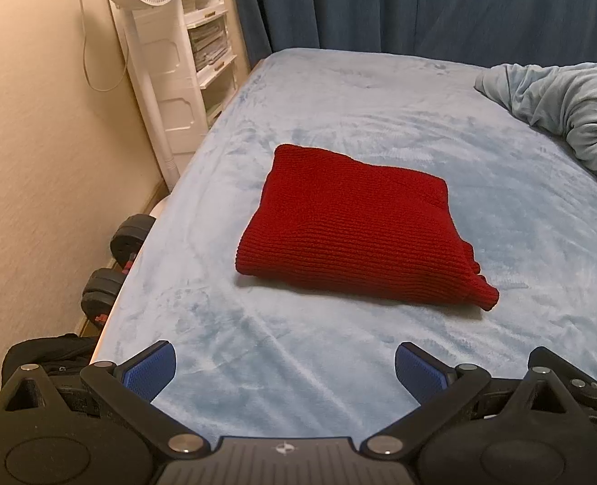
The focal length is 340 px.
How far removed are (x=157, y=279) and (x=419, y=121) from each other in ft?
2.283

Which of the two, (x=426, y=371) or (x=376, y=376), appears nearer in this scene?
(x=426, y=371)

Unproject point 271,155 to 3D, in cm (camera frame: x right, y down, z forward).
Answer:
(-5.2, -17.1, 64.8)

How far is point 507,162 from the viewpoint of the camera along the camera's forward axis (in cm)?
63.0

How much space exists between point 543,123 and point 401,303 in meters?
0.848

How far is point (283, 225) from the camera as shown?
385mm

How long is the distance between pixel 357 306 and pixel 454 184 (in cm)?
34.5

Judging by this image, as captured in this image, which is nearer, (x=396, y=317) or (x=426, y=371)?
(x=426, y=371)

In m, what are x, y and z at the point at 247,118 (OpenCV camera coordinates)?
(-0.128, -0.316, 0.809)

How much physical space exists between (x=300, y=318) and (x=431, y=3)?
1.450 meters

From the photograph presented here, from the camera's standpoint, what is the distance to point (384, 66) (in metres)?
1.135

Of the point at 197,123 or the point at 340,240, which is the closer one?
the point at 340,240

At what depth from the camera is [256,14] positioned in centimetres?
124.2

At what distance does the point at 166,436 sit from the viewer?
59 millimetres

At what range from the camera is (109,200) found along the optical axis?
3.352ft

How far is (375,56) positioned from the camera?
1.242 metres

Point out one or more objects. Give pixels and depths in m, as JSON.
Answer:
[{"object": "bed", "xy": [343, 109], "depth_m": 0.826}, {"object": "red knit sweater", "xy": [357, 227], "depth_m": 0.376}]

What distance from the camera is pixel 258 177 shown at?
0.588 metres
